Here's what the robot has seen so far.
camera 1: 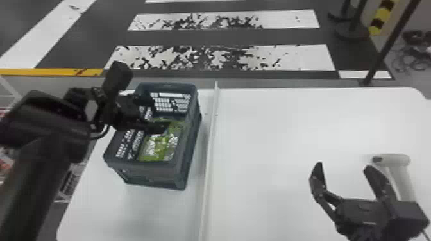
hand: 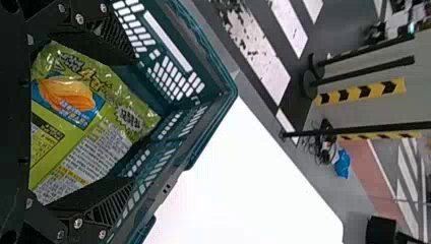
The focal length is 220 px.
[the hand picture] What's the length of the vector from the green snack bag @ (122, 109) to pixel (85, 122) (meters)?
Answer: 0.05
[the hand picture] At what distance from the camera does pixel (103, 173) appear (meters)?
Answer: 0.28
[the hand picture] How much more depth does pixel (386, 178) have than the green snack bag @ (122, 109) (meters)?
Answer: 3.94
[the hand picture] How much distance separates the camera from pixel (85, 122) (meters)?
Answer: 0.26
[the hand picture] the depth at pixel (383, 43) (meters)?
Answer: 2.11
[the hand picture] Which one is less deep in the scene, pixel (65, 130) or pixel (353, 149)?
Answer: pixel (65, 130)
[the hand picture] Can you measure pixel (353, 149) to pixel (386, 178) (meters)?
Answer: 1.84
